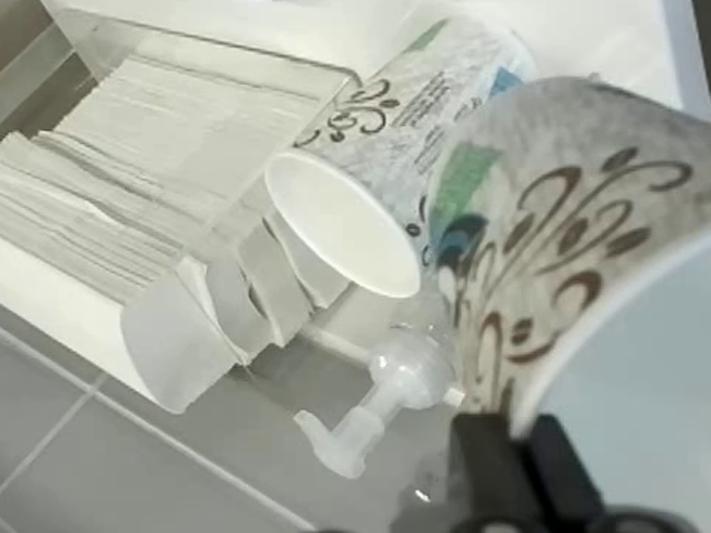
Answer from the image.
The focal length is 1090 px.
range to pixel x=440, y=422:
0.569 metres
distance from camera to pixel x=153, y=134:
0.688 metres
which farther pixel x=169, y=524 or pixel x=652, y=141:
pixel x=169, y=524
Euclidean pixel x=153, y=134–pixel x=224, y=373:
0.168 metres
